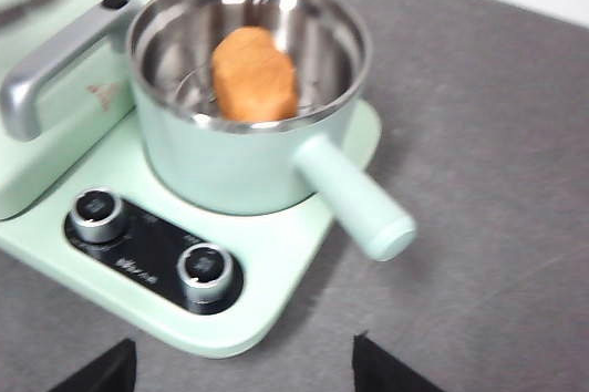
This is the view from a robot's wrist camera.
Query: Need the left-right offset of the orange-brown potato at pixel [255, 72] wrt the fingertips. Give it in millimeters. A rough figure will do. Answer in a sentence.
Result: That's 7 millimetres right.
Query: How far is it, along the gripper's heading, from the fingertips to the orange-brown potato at pixel [255, 72] (millimeters)? A rough figure will do. Tell me briefly.
Result: 227 millimetres or so.
